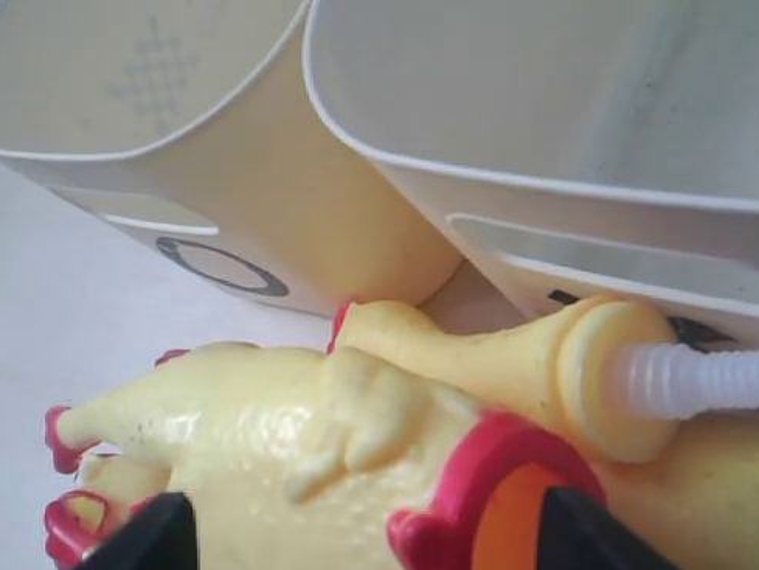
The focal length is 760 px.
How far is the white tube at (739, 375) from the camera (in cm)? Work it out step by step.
Physical size ≈ 1.2 cm
Endpoints: (739, 351), (739, 409)
Size in pixels = 409 − 351 = 58 px
Depth = focal length × physical size ÷ size in pixels = 760 × 1.2 ÷ 58 = 15.7 cm
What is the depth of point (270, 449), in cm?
16.1
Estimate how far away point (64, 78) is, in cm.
33.5
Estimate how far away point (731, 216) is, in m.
0.123
